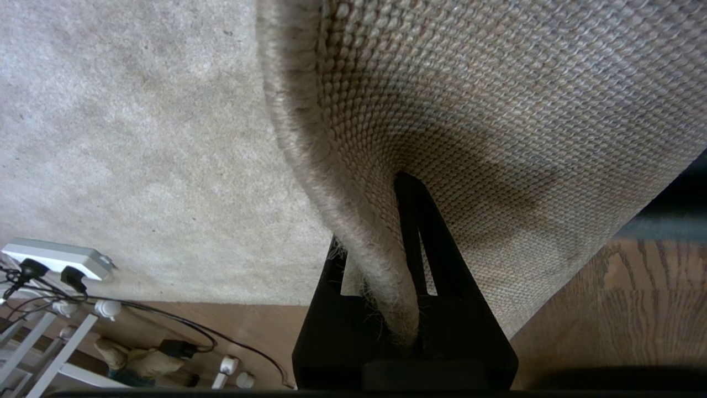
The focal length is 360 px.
Prompt: Tell me how far into the scene the white power strip @ (56, 256) sits, measured from the camera. [centimetres]
Response: 62.5

Prompt: Tell me how far into the scene the surface at (42, 349) sits, measured from the camera. [centimetres]
Response: 117.1

Prompt: Tell me how far into the scene the surface at (161, 157) sits, measured from the camera. [centimetres]
Response: 36.4

Prompt: Tell me how far into the scene the surface at (164, 171) sits, measured from the camera. [centimetres]
Response: 38.2

Prompt: Tell me how far into the scene the surface at (243, 207) sits, measured from the camera. [centimetres]
Response: 39.6

Prompt: Tell me how far into the scene the surface at (109, 97) sits, measured from the camera. [centimetres]
Response: 31.6

